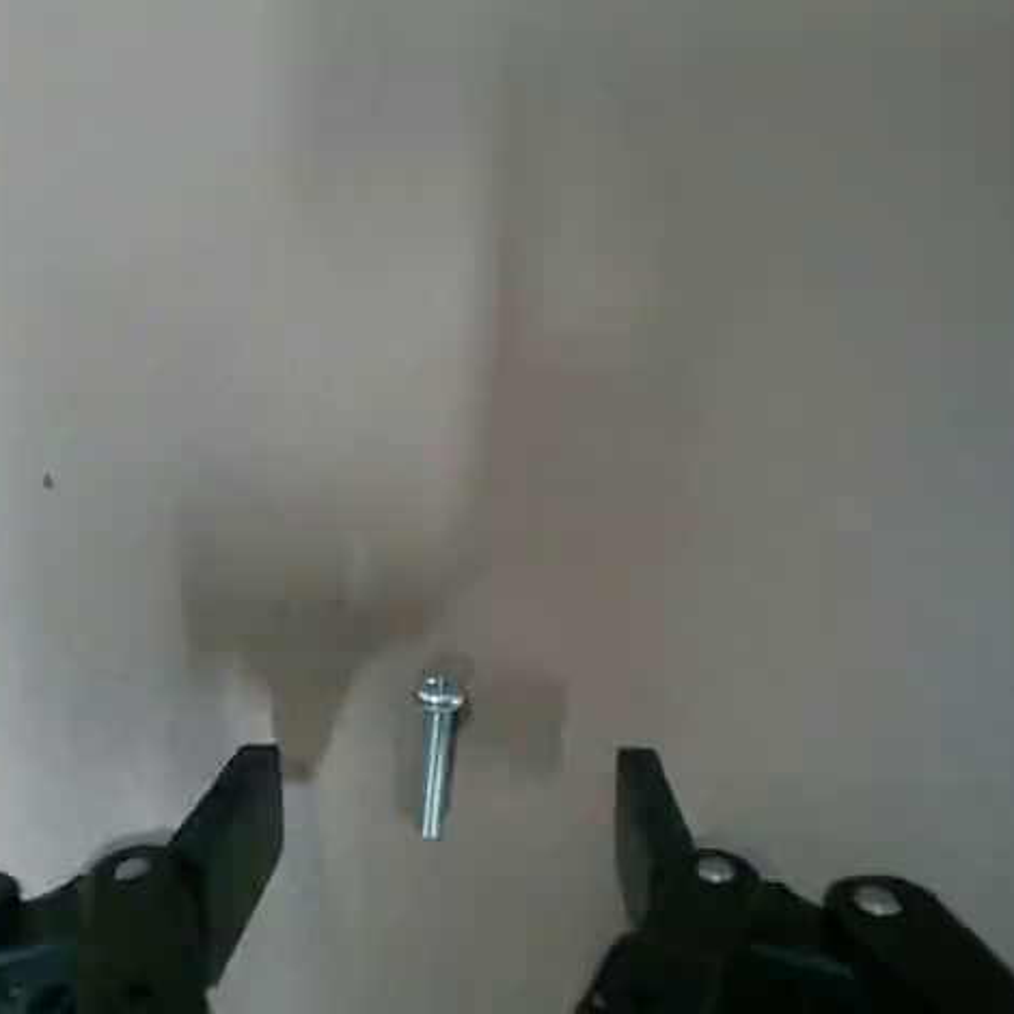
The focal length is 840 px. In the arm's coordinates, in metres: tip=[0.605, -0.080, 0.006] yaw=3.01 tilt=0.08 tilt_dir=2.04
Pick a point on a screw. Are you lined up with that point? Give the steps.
Screw: pixel (436, 756)
Where the gripper would land: (452, 761)
Error right in the picture ≈ -0.003 m
Error up in the picture ≈ 0.002 m
Picture right, in the arm's axes = (cos(yaw), sin(yaw)) = (cos(3.01), sin(3.01)) = (-0.991, 0.131)
Picture up, in the arm's axes = (-sin(yaw), cos(yaw)) = (-0.131, -0.991)
Move = error right × picture right + error up × picture up = -0.003 × (-0.991, 0.131) + 0.002 × (-0.131, -0.991) = (0.003, -0.002) m
Goal = tip + move = (0.605, -0.080) + (0.003, -0.002) = (0.608, -0.082) m
Length of the move = √(0.003² + (-0.002)²) = 0.004 m
Lined up (within 0.02 m)? 0.004 < 0.02, so yes
